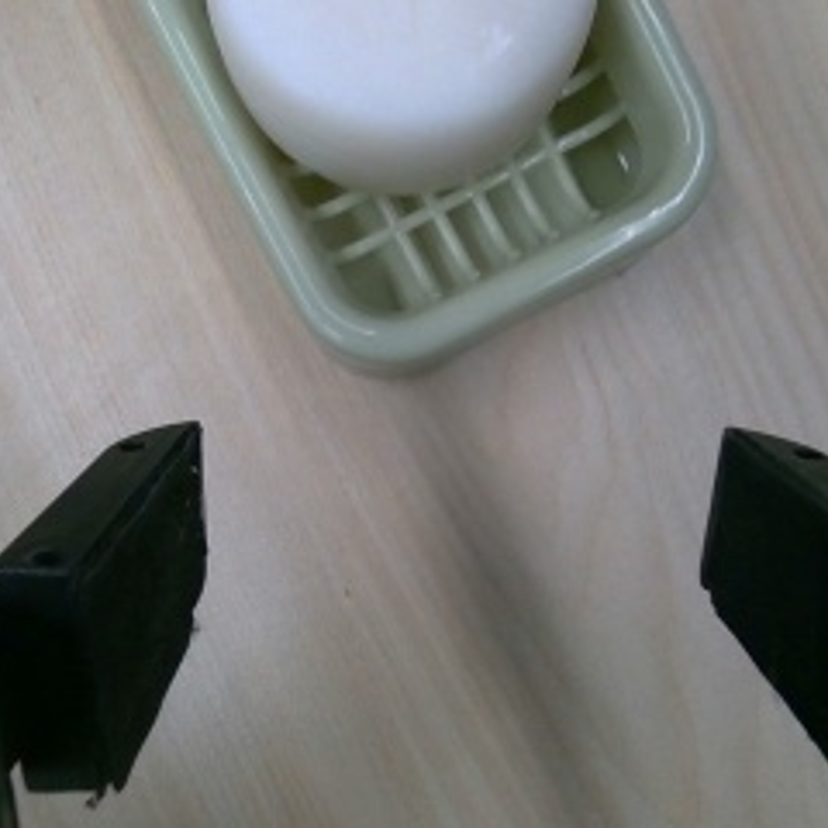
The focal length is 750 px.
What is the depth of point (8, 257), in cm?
17.2
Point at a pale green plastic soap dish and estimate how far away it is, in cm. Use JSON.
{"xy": [415, 270], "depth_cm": 15.2}
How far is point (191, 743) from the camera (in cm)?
17.3
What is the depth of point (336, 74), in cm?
11.5
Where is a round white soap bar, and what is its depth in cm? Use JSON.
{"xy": [401, 91], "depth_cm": 11.5}
